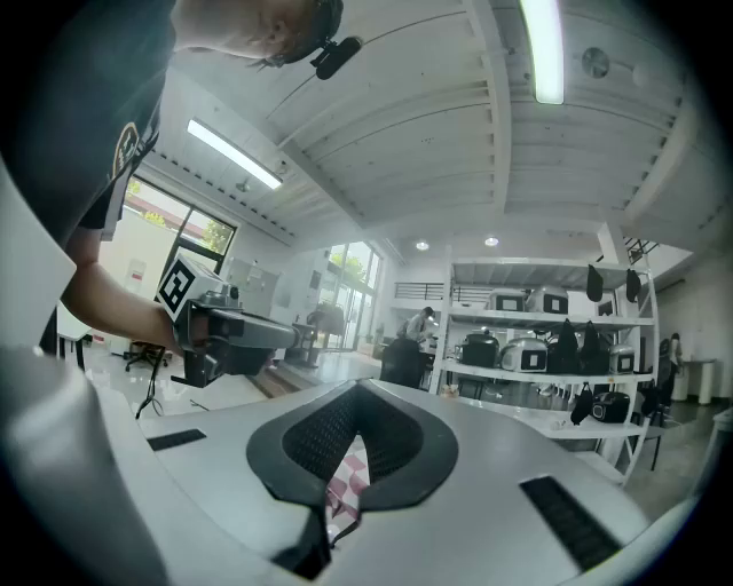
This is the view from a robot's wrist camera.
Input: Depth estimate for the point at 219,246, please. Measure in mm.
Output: 2631 mm
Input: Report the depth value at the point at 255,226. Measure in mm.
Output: 2882 mm
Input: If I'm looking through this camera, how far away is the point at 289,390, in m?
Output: 2.186 m
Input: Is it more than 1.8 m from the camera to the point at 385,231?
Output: yep
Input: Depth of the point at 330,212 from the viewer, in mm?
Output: 2624 mm
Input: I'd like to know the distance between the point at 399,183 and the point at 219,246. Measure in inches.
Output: 129.0 in
